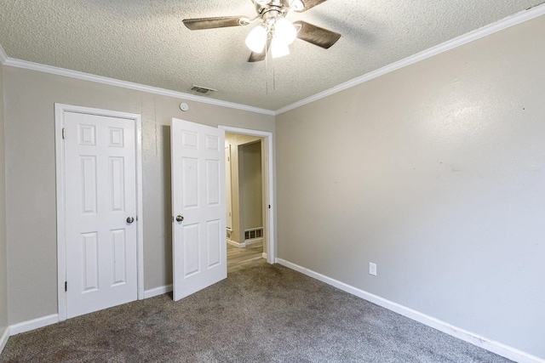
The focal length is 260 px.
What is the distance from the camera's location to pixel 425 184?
226cm

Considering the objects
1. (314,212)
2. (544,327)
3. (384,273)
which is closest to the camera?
(544,327)

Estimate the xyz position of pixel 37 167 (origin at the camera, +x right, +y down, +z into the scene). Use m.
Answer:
(-2.13, -0.13, 2.32)

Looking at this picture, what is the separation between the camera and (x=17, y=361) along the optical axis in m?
1.87

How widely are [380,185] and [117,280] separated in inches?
114

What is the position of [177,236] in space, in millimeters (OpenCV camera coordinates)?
(-1041, 607, 2812)

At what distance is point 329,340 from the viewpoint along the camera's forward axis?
81.2 inches

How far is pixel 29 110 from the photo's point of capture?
90.4 inches

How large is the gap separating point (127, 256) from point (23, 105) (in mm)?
1682

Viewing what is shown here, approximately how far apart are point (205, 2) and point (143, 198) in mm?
2084

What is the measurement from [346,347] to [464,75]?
7.60 ft

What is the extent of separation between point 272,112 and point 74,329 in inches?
134

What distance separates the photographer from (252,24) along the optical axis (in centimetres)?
183

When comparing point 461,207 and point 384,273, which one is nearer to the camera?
point 461,207

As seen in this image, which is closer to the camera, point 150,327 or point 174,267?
point 150,327

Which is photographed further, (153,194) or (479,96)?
(153,194)

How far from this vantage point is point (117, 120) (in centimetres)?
271

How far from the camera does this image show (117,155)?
2.71 m

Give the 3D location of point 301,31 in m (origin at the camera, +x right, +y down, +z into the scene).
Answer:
(0.17, -0.89, 1.52)

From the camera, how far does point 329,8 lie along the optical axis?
1.64 m

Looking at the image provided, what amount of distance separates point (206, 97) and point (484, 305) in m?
3.43

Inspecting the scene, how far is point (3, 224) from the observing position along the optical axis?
2.13 metres

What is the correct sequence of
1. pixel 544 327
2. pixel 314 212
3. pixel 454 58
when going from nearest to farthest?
1. pixel 544 327
2. pixel 454 58
3. pixel 314 212
